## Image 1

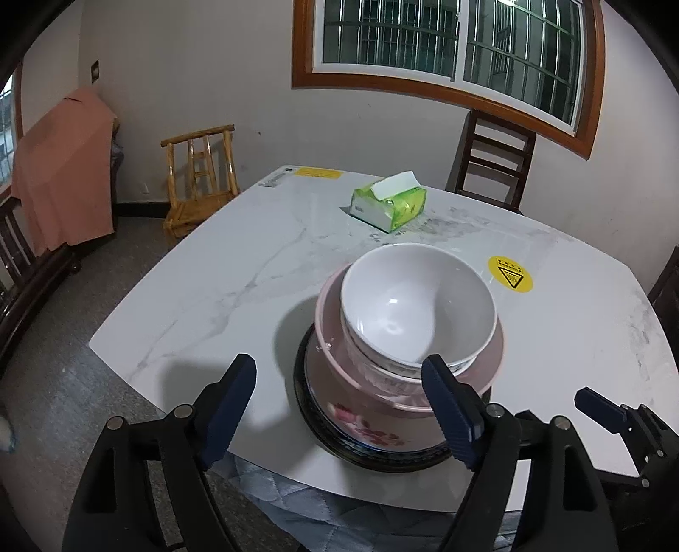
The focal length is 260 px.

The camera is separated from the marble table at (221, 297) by 33.3 cm.
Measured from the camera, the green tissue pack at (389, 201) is 44.1 cm away.
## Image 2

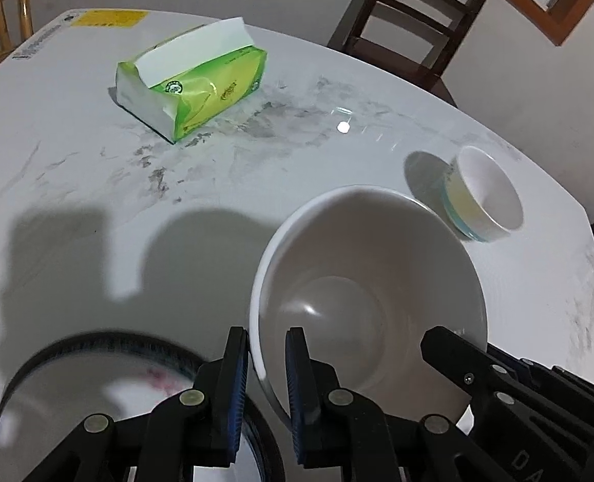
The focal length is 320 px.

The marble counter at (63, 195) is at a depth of 21.9 cm.
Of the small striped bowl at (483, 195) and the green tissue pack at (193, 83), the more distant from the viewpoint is the small striped bowl.
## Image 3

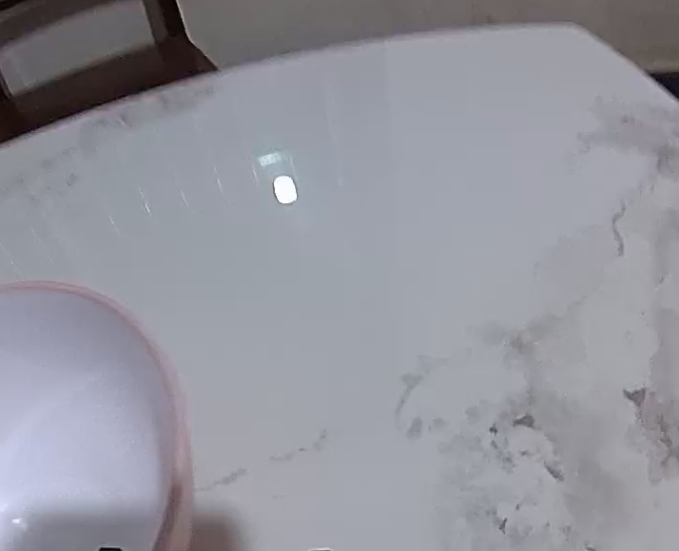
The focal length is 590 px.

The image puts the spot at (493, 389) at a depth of 24.3 cm.
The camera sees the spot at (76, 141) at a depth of 41.7 cm.
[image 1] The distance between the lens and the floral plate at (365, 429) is 19.7 cm.
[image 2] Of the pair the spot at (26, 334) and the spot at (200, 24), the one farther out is the spot at (200, 24).
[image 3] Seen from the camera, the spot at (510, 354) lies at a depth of 25.4 cm.
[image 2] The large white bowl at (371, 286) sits 16.6 cm from the camera.
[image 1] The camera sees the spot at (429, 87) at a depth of 83.2 cm.
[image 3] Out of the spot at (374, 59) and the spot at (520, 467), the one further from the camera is the spot at (374, 59).
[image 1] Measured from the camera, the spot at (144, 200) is 162.9 cm away.
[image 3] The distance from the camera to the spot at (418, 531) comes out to 20.1 cm.
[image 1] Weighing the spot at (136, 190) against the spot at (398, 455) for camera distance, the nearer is the spot at (398, 455).
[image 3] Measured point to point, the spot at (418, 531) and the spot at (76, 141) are 37.5 cm apart.
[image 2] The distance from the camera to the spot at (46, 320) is 17.4 cm.
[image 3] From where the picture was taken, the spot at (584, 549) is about 19.2 cm away.
